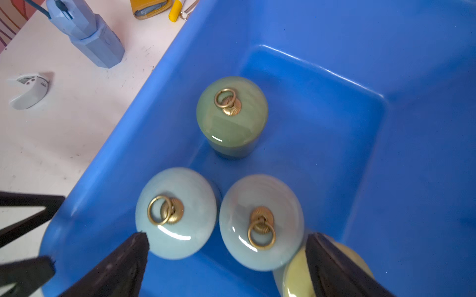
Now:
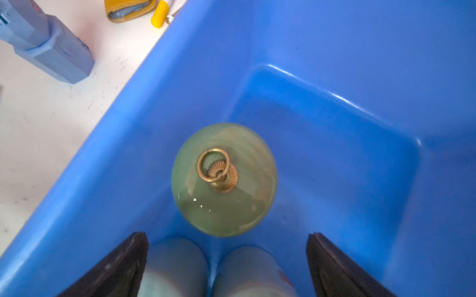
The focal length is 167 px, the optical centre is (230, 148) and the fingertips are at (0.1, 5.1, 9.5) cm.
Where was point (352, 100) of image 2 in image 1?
[329, 68]
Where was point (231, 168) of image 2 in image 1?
[236, 100]
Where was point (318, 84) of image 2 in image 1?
[302, 58]
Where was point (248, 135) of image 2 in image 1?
[247, 82]
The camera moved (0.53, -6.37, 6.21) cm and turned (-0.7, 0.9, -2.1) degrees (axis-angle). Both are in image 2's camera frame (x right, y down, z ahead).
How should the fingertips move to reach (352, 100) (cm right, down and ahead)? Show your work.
Match in image 1: (329, 68)
Lens distortion: small, but non-square pixels can throw off triangulation
Depth ≈ 22.0 cm
Right of the camera ≈ 16.2 cm
Down from the camera ≈ -5.9 cm
From the fingertips = (right, down, depth) - fingertips = (16.2, -5.9, 22.0) - (0.1, 5.1, 9.5) = (16.1, -11.0, 12.5) cm
Between the fingers? no
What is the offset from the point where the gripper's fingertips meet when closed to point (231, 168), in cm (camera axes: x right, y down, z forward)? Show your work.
Match in image 1: (236, 100)
Lens distortion: small, but non-square pixels can throw off triangulation
Depth ≈ 12.0 cm
Right of the camera = (x - centre x) × depth / focal length = (231 - 230) × 12.0 / 167 = 0.1 cm
Down from the camera = (y - centre y) × depth / focal length = (168 - 148) × 12.0 / 167 = 1.4 cm
From the fingertips = (right, down, depth) - fingertips = (0.1, 1.4, 12.0) - (0.1, 5.1, 9.5) = (0.0, -3.7, 2.5) cm
Between the fingers? no
